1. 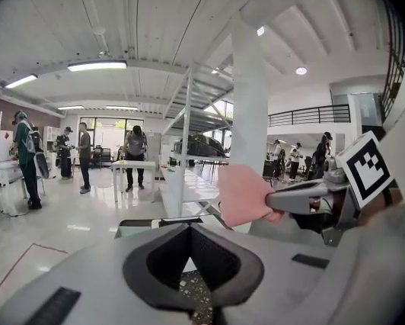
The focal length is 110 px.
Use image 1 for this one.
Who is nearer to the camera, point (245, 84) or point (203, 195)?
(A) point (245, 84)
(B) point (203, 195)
A
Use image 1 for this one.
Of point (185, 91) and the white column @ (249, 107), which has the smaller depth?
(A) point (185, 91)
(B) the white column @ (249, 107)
B
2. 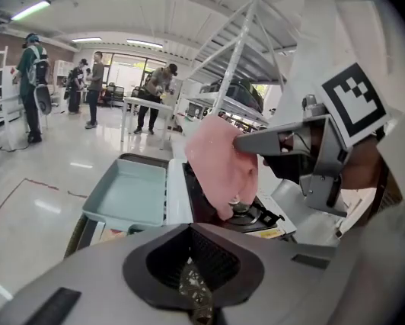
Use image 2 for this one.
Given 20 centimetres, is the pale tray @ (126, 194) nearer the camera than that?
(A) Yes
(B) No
B
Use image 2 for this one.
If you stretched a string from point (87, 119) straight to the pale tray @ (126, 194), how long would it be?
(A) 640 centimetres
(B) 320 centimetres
B
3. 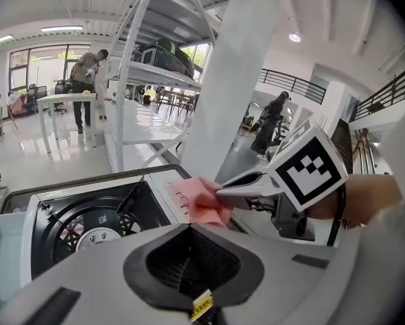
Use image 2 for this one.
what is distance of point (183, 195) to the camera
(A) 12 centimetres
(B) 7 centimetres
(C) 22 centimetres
C
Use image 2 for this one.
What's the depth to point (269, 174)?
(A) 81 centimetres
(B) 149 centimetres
A
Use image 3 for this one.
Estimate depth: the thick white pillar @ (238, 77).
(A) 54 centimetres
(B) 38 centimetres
A
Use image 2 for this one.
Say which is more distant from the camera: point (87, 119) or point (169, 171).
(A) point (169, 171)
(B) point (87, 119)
B
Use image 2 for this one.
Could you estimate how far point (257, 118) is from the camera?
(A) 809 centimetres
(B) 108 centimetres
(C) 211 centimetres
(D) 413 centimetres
B
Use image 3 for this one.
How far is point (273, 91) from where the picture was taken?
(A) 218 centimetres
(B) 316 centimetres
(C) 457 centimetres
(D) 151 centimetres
C
